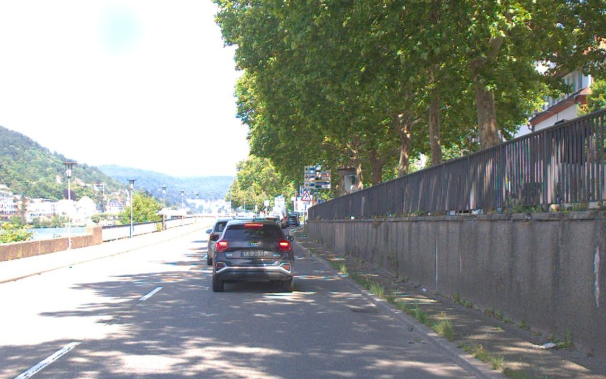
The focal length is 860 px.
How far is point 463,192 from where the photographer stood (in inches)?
605

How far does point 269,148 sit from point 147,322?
50.3 meters

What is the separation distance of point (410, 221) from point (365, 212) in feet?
32.6

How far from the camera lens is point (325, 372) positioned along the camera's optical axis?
28.6 feet

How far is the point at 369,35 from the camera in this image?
2117 cm

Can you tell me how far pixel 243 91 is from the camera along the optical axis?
6366cm

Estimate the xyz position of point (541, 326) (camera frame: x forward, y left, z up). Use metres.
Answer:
(10.51, -2.91, -1.59)

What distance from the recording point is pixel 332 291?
62.7ft

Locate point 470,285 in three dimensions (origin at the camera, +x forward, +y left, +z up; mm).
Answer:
(14150, -2762, -1509)

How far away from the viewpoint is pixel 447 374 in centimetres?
866

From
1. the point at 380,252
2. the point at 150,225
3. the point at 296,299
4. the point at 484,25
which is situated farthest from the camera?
the point at 150,225

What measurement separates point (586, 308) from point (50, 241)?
1322 inches

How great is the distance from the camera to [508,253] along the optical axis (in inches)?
472

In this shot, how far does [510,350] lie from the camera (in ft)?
30.9

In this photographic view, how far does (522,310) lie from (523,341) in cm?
132

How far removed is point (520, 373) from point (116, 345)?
516 centimetres

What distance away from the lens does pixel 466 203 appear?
15211mm

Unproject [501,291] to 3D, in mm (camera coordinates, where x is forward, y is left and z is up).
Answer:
(12247, -2828, -1387)

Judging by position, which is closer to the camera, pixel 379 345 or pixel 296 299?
pixel 379 345

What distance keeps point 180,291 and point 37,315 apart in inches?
186

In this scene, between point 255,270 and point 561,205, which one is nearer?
point 561,205

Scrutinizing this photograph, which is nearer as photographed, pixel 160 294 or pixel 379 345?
pixel 379 345

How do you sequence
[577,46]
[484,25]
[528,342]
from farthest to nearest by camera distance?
1. [577,46]
2. [484,25]
3. [528,342]
